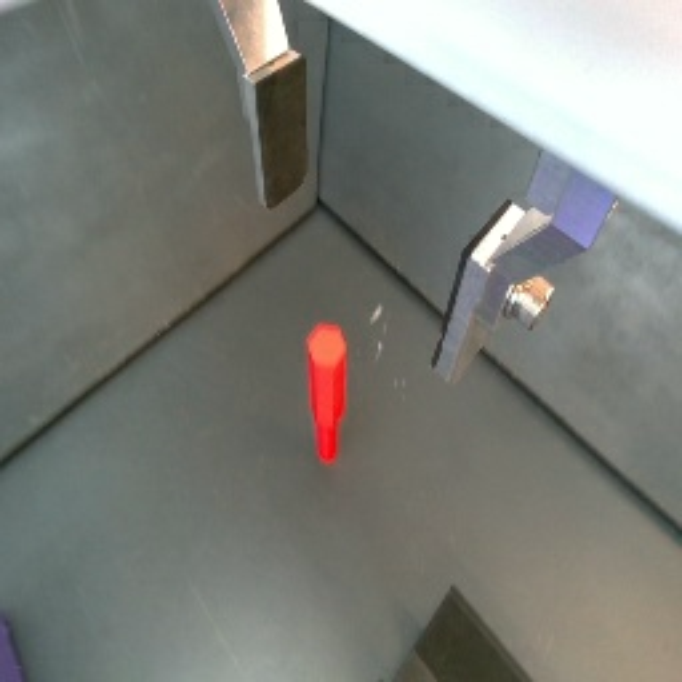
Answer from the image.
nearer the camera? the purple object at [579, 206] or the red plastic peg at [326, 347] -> the purple object
